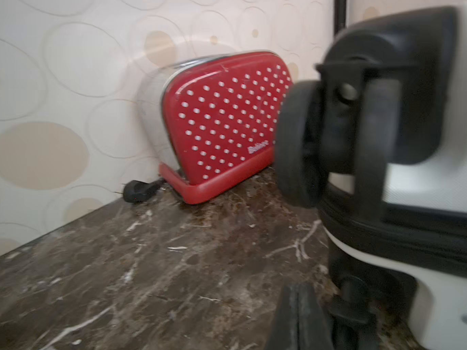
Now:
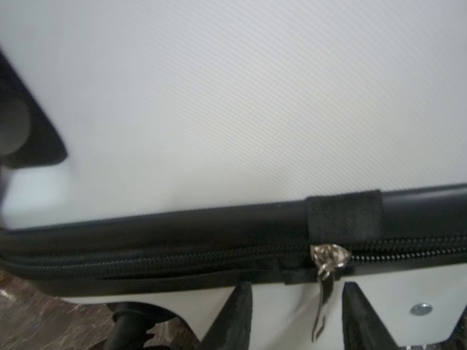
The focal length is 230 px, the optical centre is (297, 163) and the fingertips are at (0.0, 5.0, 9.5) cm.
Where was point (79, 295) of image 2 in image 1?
[362, 250]
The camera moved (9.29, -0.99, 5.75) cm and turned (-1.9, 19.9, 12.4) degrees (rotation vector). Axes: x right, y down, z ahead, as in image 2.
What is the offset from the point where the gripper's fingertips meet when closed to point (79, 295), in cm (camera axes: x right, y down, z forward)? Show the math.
Match in image 1: (362, 250)
Lens distortion: small
Without the rotation = (362, 250) rotated by (1.9, -19.9, -12.4) degrees = (296, 231)
Parallax in x = 296 - 79 = 217 px
Pixels from centre = 296 - 297 = -1 px
Depth = (focal length · move right - pixels from centre · move ahead) / parallax = (230 · 9.29 - (-1) · 5.75) / 217 = (2136.7 - (-5.75)) / 217 = 2142.45 / 217 = 9.9 cm
Right of the camera ≈ -9.4 cm
Down from the camera ≈ 5.4 cm
Offset = (right, down, depth) - fingertips = (-9.4, 5.4, 9.9) - (0.0, 5.0, 9.5) = (-9.4, 0.4, 0.4) cm
Would closing now pinch that exact spot? no
